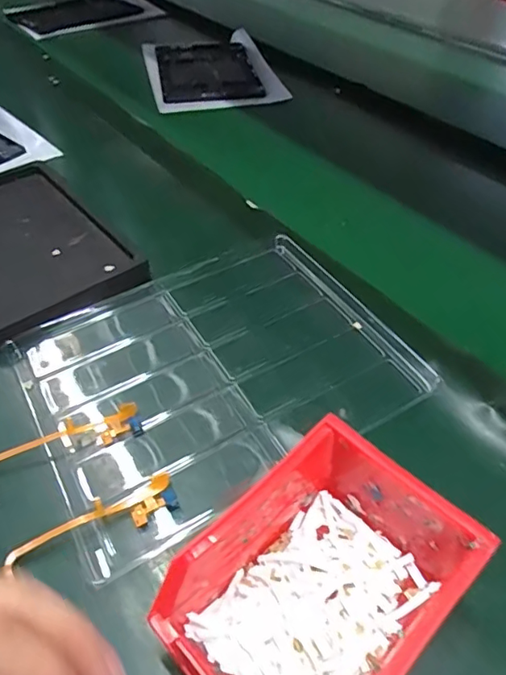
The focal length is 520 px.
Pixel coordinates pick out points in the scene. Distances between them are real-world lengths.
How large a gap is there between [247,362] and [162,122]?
54.8 cm

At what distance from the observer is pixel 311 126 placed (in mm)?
867

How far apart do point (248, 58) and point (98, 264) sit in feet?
2.15

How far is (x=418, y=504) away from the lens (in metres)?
0.27

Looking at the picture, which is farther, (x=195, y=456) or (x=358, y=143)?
(x=358, y=143)

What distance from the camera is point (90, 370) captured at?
41.5 centimetres

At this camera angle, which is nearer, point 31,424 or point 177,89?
point 31,424

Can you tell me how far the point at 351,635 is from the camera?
280 mm

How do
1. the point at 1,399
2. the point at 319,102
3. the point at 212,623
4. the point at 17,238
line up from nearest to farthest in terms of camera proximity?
the point at 212,623, the point at 1,399, the point at 17,238, the point at 319,102

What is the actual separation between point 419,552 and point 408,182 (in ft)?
2.47

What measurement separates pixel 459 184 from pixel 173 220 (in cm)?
58.3

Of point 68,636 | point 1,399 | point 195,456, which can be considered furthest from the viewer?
point 1,399

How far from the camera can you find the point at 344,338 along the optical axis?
0.43 meters

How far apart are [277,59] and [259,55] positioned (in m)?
0.06

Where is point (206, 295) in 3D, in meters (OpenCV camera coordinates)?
(-0.042, -0.039, 0.477)

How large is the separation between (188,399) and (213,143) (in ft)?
1.94

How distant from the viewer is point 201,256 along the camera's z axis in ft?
1.65

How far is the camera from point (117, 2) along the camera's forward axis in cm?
123.4

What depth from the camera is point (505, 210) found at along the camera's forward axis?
0.89 m

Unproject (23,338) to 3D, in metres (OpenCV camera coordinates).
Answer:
(-0.190, 0.001, 0.433)

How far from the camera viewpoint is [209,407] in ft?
1.27

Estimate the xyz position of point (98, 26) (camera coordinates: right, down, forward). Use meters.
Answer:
(-0.346, -0.699, 1.171)

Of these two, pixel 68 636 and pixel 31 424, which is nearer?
pixel 68 636
